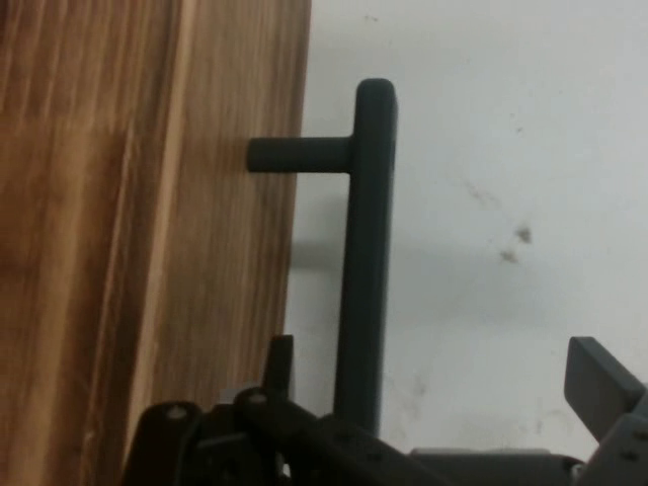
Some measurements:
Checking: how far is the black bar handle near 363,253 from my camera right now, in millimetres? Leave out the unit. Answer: 206
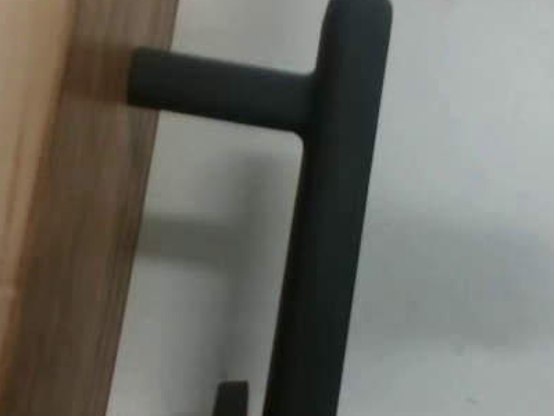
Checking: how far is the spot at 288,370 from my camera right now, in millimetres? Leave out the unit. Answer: 161
